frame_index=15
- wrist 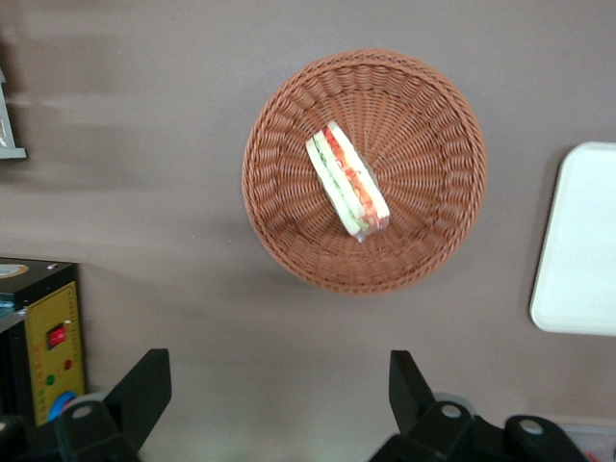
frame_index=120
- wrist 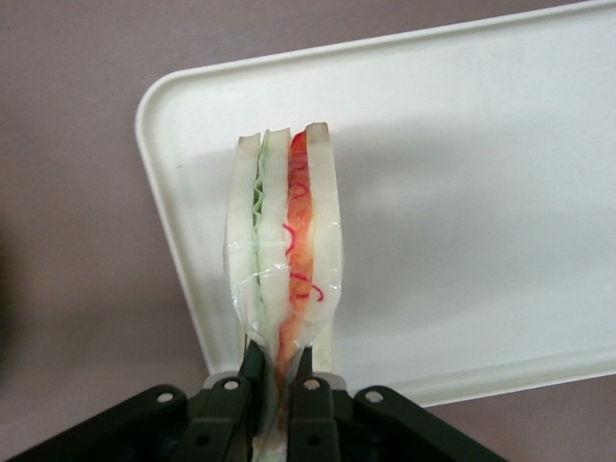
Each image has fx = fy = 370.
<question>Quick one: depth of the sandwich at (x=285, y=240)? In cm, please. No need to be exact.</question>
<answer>I'd estimate 14 centimeters.</answer>
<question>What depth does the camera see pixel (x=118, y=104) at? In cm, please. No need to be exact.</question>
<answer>Around 22 centimeters.</answer>
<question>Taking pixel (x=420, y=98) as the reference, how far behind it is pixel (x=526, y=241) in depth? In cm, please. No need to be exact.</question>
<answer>4 centimeters more distance.</answer>
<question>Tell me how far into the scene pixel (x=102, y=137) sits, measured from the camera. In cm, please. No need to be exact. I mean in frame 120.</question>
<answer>It's about 23 centimeters away.</answer>
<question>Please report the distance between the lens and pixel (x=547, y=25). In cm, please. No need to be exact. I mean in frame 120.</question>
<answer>22 centimeters, roughly.</answer>
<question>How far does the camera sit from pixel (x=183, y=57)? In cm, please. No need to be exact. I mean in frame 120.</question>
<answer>Roughly 21 centimeters from the viewpoint.</answer>
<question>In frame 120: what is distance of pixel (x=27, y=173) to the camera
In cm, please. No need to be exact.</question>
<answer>It's 23 centimeters away.</answer>
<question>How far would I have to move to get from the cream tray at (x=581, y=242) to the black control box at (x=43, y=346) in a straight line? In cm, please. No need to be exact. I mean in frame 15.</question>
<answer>Best guess: 73 centimeters.</answer>
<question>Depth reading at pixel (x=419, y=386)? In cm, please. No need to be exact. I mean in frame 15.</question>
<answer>12 centimeters or so.</answer>
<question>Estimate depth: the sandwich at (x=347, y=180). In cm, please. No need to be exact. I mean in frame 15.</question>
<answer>I'd say 41 centimeters.</answer>
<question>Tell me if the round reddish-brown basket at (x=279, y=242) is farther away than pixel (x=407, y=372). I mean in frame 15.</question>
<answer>yep</answer>
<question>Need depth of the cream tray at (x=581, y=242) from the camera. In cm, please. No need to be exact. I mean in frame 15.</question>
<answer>Roughly 52 centimeters from the viewpoint.</answer>
